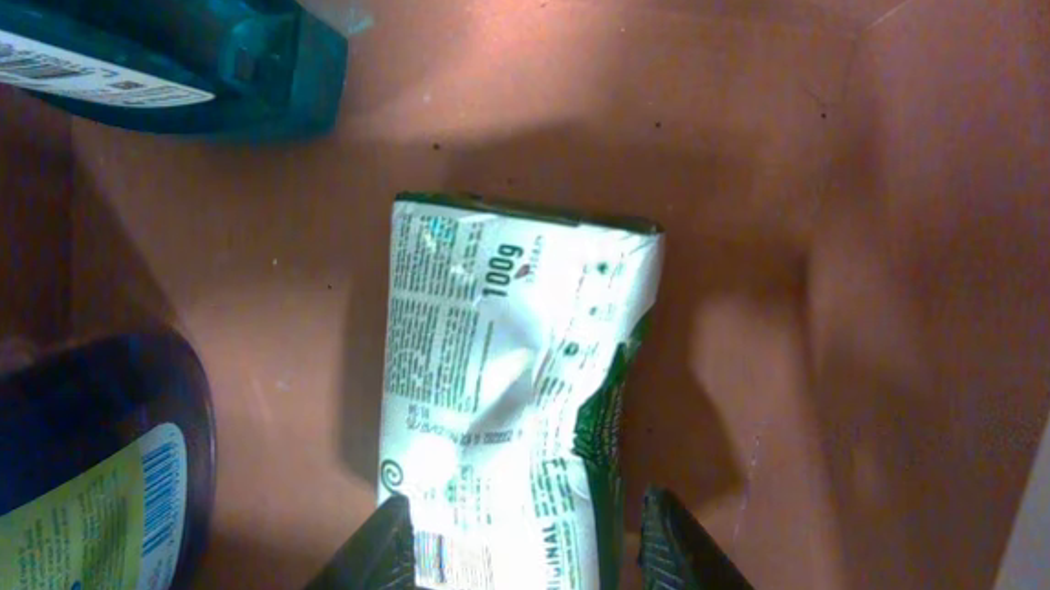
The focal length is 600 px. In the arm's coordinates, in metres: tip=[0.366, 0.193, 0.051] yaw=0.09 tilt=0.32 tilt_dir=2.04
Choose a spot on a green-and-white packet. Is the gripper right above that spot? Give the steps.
Green-and-white packet: at (523, 284)
Spot straight below the gripper: (519, 465)
Offset right in the image ~ 0.001 m
Offset up in the image ~ 0.036 m
Image right, in the arm's axes = (cos(yaw), sin(yaw)) = (cos(0.09), sin(0.09)) = (0.996, 0.090)
Image up, in the arm's axes = (-sin(yaw), cos(yaw)) = (-0.090, 0.996)
Move = offset right * image right + offset up * image up = 0.001 * (0.996, 0.090) + 0.036 * (-0.090, 0.996) = (-0.002, 0.036) m
Goal = tip + move = (0.366, 0.193) + (-0.002, 0.036) = (0.364, 0.229) m
Length of the move = sqrt((-0.002)**2 + 0.036**2) = 0.036 m
Lined up (within 0.02 m)? 0.036 >= 0.02, so no
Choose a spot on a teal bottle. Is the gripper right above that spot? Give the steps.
Teal bottle: at (182, 57)
Spot straight below the gripper: (519, 465)
Offset right in the image ~ -0.055 m
Offset up in the image ~ 0.076 m
Image right, in the arm's axes = (cos(yaw), sin(yaw)) = (cos(0.09), sin(0.09)) = (0.996, 0.090)
Image up, in the arm's axes = (-sin(yaw), cos(yaw)) = (-0.090, 0.996)
Move = offset right * image right + offset up * image up = -0.055 * (0.996, 0.090) + 0.076 * (-0.090, 0.996) = (-0.062, 0.071) m
Goal = tip + move = (0.366, 0.193) + (-0.062, 0.071) = (0.304, 0.264) m
Length of the move = sqrt((-0.062)**2 + 0.071**2) = 0.094 m
Lined up (within 0.02 m)? 0.094 >= 0.02, so no
